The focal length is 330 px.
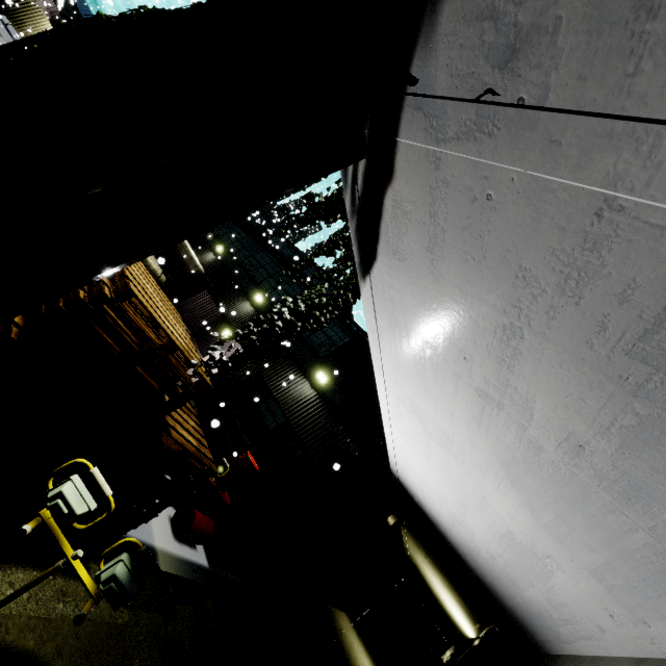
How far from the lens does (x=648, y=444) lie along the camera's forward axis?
188cm

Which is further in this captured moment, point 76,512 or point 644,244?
point 76,512

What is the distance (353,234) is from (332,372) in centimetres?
886

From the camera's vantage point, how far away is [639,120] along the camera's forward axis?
4.02 ft

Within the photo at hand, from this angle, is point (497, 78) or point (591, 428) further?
point (591, 428)

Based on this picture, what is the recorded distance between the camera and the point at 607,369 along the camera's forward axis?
73.4 inches

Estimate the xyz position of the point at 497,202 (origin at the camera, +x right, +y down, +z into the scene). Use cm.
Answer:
(95, -75, 191)

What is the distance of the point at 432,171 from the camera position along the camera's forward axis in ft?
7.27

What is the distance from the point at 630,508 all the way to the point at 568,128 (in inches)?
95.6

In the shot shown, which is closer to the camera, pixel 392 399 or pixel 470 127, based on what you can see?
pixel 470 127

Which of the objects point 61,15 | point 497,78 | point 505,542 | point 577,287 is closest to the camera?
point 497,78

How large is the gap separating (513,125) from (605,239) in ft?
2.29

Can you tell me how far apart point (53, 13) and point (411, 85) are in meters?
84.3

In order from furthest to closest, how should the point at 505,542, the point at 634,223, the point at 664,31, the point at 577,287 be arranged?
the point at 505,542
the point at 577,287
the point at 634,223
the point at 664,31

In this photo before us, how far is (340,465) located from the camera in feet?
31.9

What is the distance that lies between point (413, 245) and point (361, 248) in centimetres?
92

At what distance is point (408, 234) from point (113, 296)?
9.71ft

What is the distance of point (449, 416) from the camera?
13.0 feet

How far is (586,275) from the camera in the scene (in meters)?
1.69

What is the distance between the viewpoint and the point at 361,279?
13.3ft

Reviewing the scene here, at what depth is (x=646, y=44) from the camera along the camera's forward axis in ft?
3.67

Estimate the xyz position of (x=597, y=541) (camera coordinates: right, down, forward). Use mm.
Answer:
(2175, 1713, 2734)

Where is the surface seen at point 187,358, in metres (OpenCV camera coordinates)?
(-1.87, 0.33, 4.29)
